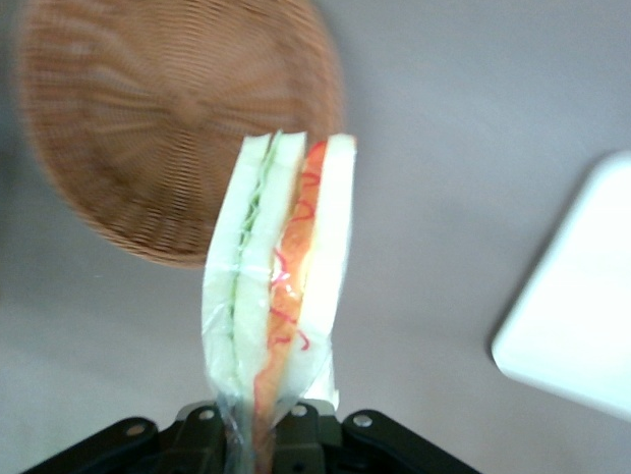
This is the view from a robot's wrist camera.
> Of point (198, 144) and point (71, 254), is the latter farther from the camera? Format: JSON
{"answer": true}
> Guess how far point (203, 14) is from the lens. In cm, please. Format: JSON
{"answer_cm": 36.5}
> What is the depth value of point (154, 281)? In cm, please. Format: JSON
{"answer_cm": 47.0}
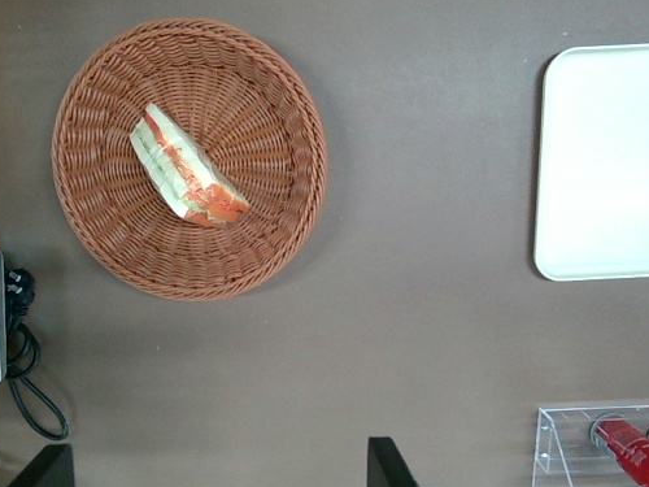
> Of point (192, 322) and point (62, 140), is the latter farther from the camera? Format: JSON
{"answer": false}
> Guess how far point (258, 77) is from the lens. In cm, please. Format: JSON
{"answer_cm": 55.1}
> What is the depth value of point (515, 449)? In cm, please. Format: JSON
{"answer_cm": 66.8}
